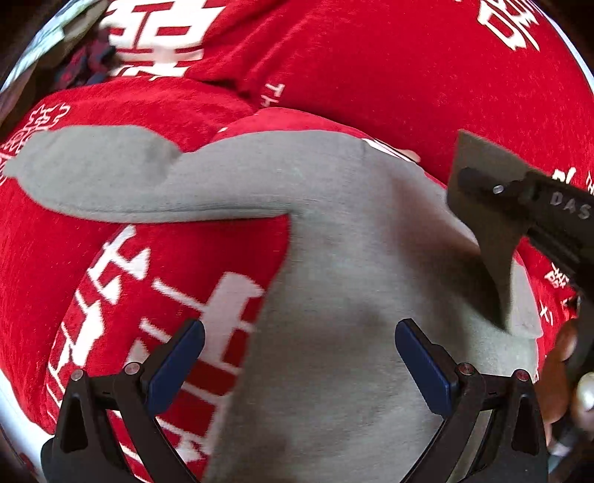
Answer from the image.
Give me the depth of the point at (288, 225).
158 millimetres
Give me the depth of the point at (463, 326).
156 millimetres
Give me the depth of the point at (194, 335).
95 millimetres
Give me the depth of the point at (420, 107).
240 millimetres
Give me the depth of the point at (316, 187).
182 millimetres
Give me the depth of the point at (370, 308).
143 millimetres
